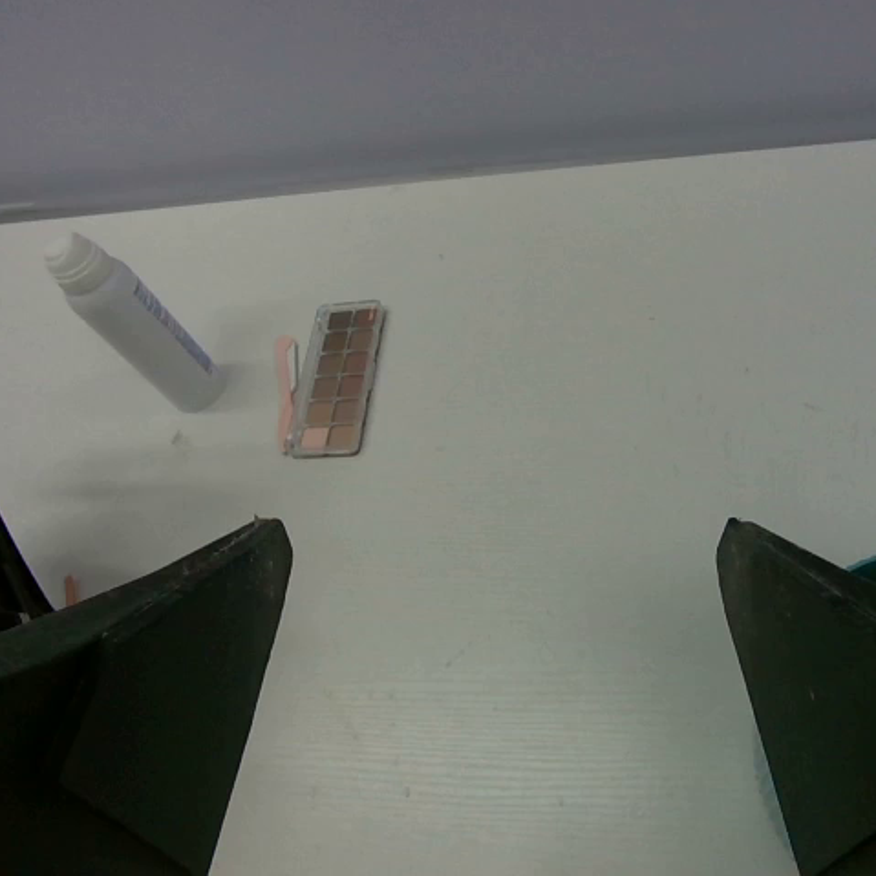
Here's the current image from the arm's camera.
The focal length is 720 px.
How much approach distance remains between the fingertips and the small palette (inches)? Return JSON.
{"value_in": 10.7}
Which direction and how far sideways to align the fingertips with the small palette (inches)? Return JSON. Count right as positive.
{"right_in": -4.7}
